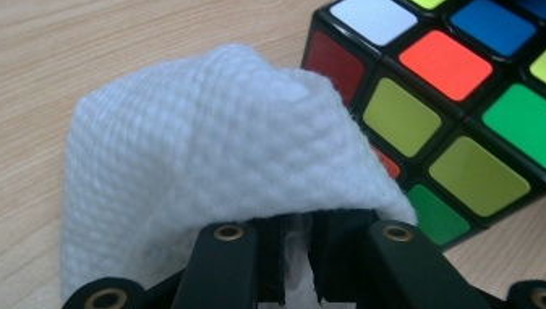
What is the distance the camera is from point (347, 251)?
7.3cm

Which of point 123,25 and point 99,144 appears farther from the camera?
point 123,25

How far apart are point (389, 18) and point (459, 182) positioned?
3.8 cm

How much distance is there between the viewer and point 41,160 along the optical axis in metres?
0.112

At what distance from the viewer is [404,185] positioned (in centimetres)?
8.3

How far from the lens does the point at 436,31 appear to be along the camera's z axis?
0.076 m

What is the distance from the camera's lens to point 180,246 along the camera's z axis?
0.256 feet

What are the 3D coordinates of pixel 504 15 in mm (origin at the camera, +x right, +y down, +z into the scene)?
(51, -31, 80)

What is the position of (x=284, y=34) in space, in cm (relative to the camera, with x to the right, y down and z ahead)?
(0.5, -5.2, 15.4)

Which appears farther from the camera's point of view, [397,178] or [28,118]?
[28,118]

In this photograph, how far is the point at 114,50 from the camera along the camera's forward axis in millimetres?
140

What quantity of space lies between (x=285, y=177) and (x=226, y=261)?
0.018m

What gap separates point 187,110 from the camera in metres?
0.072

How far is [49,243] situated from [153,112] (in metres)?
0.057

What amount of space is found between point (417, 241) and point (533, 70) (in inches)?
1.68

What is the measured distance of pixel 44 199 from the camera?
0.347 feet

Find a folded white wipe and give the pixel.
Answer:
[216, 135]

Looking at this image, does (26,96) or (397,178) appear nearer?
(397,178)
